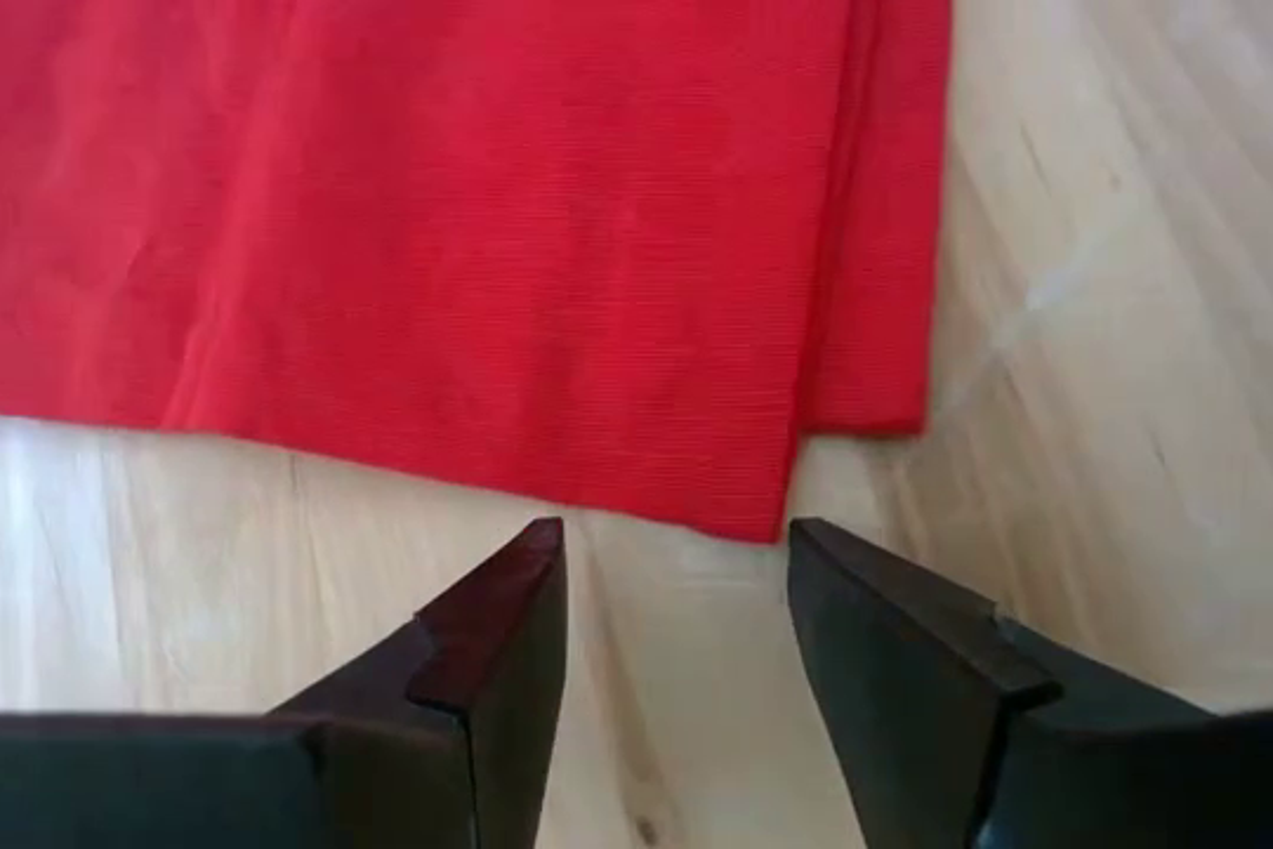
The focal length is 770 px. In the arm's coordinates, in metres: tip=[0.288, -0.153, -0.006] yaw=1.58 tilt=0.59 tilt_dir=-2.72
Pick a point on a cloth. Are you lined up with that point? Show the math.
Cloth: at (491, 244)
Going straight down, the gripper lands at: (680, 564)
Error right in the picture ~ -0.031 m
Error up in the picture ~ 0.054 m
Picture right, in the arm's axes = (cos(yaw), sin(yaw)) = (cos(1.58), sin(1.58)) = (-0.009, 1.000)
Picture up, in the arm's axes = (-sin(yaw), cos(yaw)) = (-1.000, -0.009)
Move = error right * picture right + error up * picture up = -0.031 * (-0.009, 1.000) + 0.054 * (-1.000, -0.009) = (-0.054, -0.031) m
Goal = tip + move = (0.288, -0.153) + (-0.054, -0.031) = (0.234, -0.184) m
Length of the move = sqrt((-0.054)**2 + (-0.031)**2) = 0.062 m
Lined up (within 0.02 m)? 0.062 >= 0.02, so no
